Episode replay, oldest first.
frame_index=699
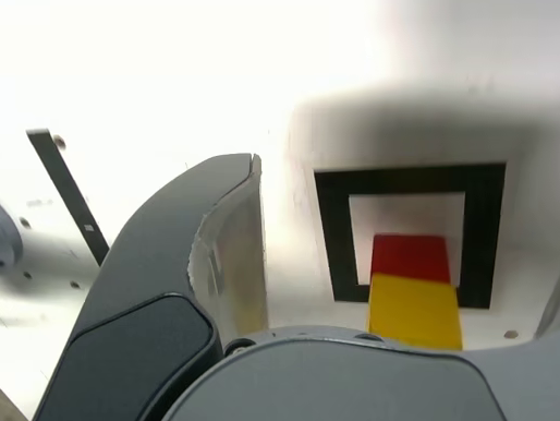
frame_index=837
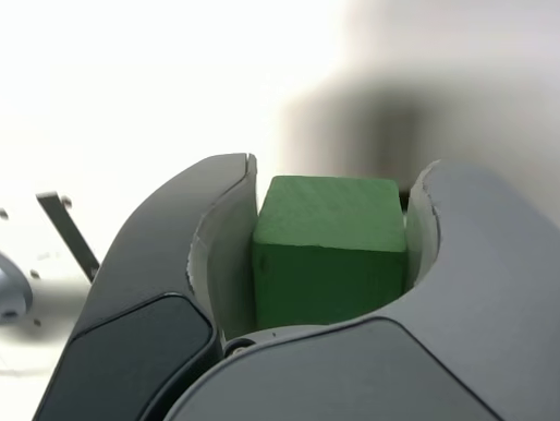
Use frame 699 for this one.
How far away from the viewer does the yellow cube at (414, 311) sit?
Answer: 0.206 m
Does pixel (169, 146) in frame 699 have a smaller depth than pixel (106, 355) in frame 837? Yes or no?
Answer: no
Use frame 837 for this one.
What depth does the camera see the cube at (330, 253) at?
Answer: 0.108 m
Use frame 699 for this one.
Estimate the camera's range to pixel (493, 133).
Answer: 0.209 m
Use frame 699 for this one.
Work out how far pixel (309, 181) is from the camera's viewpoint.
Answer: 0.248 m
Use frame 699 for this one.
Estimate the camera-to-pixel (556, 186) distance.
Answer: 0.218 m
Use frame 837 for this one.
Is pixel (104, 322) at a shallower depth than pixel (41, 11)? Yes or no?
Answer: yes
